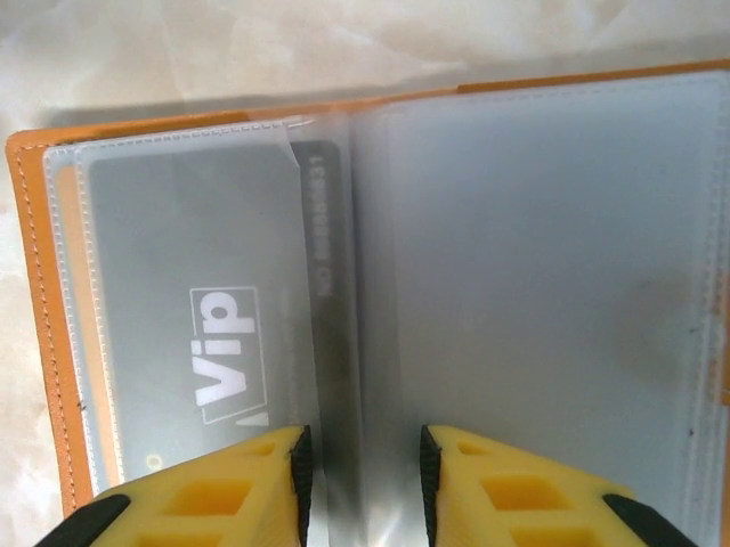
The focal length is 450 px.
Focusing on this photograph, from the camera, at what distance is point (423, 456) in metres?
0.088

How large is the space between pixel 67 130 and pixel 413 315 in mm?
92

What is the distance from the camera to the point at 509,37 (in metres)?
0.085

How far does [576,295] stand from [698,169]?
0.028 meters

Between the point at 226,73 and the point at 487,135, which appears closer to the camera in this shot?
the point at 487,135

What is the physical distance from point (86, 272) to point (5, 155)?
4.2cm

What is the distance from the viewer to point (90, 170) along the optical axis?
3.81 inches

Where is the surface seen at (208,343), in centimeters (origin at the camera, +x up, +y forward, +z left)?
(-1.3, 9.3, 3.2)

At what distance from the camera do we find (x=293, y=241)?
8.8 centimetres

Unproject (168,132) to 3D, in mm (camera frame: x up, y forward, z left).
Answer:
(31, 95, 42)

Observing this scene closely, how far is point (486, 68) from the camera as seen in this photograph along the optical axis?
87mm

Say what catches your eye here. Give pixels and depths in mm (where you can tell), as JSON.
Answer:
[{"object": "dark card", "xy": [325, 217], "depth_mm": 86}, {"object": "grey credit card", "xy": [171, 262], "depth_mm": 93}, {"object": "clear sleeve", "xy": [333, 342]}, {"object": "card holder", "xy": [37, 285], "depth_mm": 105}]

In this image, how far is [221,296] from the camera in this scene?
3.57 inches

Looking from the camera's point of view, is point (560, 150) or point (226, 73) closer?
point (560, 150)

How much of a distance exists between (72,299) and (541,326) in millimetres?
101

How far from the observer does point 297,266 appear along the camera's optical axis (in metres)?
0.088

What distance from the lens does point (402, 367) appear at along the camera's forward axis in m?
0.087
